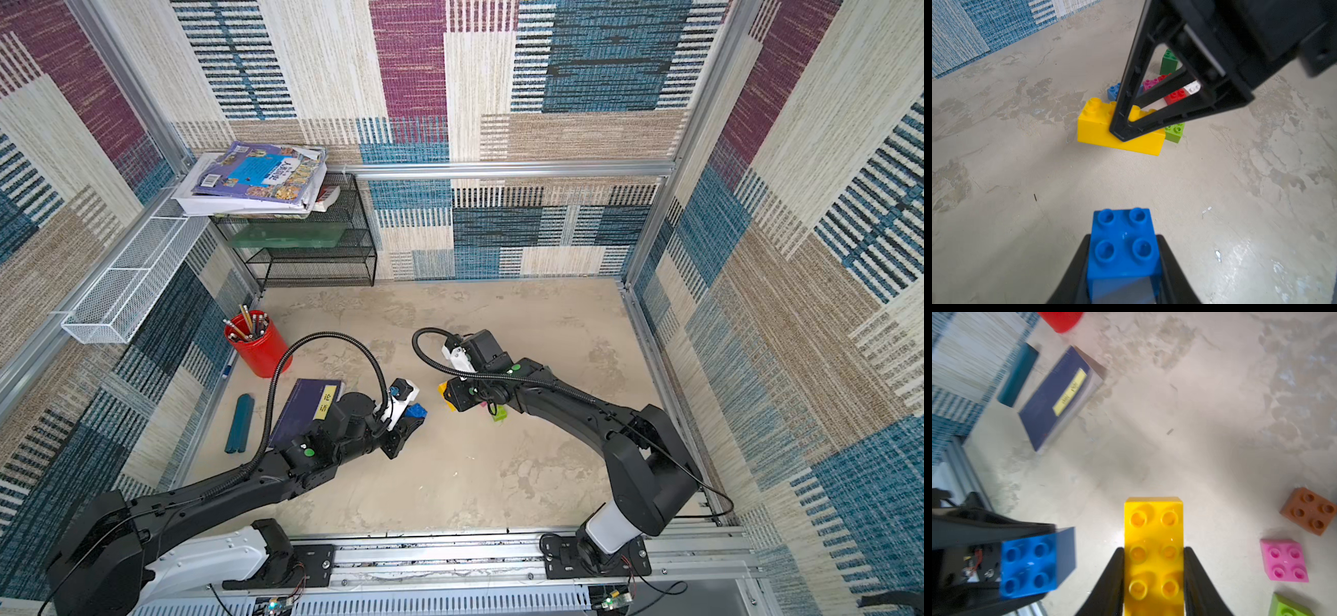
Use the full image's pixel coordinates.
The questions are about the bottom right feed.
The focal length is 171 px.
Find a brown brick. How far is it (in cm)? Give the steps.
Position in the image: (1309, 510)
Endpoints: (1300, 525), (1319, 495)
Span in the image = √((1319 − 1300)² + (525 − 495)²) = 36 px
Physical span ≈ 3.4 cm
Depth = focal length × physical span / span in the image = 171 × 3.4 / 36 = 16.1 cm
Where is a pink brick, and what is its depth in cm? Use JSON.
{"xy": [1284, 560], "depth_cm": 16.5}
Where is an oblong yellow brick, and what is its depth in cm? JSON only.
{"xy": [1153, 522], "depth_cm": 8.7}
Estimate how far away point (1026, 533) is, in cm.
11.7
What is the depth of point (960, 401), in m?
0.467
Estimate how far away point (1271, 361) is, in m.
0.224
